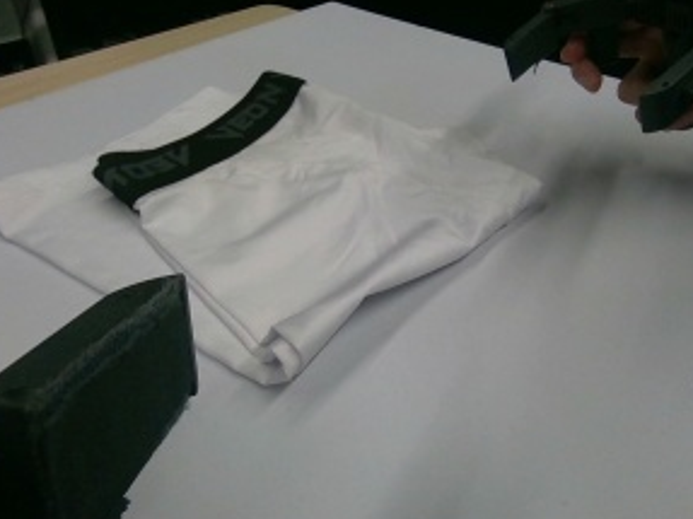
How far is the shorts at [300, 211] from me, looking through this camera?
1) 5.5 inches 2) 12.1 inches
2
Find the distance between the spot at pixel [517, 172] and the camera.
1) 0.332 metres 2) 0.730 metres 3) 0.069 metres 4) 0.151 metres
1
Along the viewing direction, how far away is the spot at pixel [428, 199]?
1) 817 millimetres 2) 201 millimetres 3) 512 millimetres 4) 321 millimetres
4
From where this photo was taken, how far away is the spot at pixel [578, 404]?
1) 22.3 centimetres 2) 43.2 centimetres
1
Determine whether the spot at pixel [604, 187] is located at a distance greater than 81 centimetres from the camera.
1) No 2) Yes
1
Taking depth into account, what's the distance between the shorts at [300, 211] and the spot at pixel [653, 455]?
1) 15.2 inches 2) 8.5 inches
2
